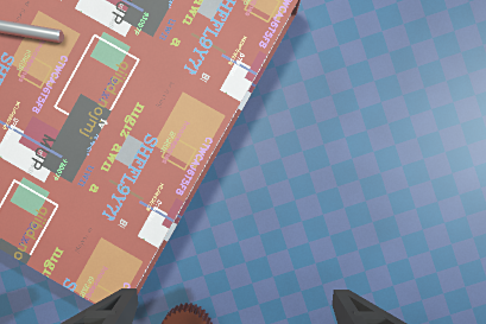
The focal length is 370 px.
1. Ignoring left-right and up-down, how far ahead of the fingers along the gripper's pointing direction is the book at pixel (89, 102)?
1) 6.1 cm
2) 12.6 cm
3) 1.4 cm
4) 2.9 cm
1)
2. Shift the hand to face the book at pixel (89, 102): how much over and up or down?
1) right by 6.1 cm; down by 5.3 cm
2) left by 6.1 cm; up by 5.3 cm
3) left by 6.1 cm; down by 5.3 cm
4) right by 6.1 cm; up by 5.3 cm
2)
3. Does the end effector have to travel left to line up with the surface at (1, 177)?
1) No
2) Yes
2)
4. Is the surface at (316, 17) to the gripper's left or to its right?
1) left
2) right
2)
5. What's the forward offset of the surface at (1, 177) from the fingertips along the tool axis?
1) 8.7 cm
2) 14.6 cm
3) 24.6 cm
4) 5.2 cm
4)
